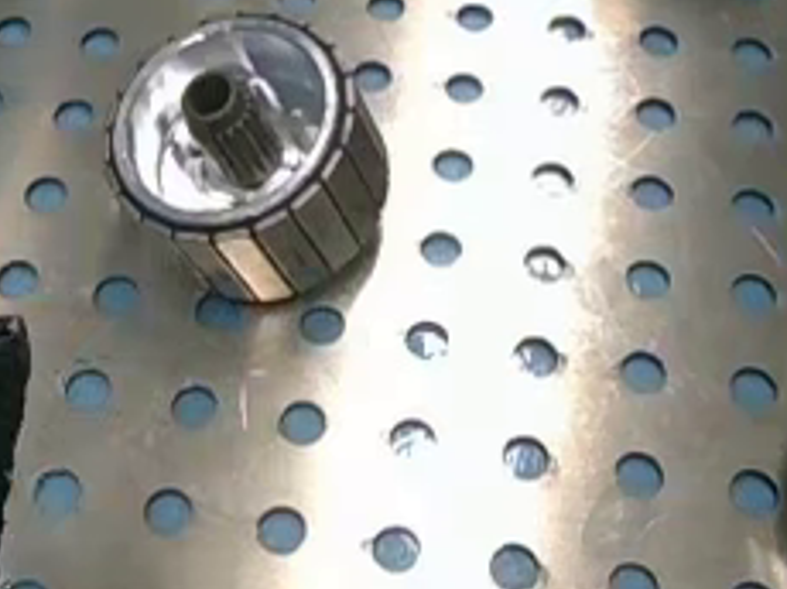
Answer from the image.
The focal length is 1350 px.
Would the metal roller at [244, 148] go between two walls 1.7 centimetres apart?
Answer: No.
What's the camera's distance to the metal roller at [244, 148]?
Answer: 18.6 centimetres.
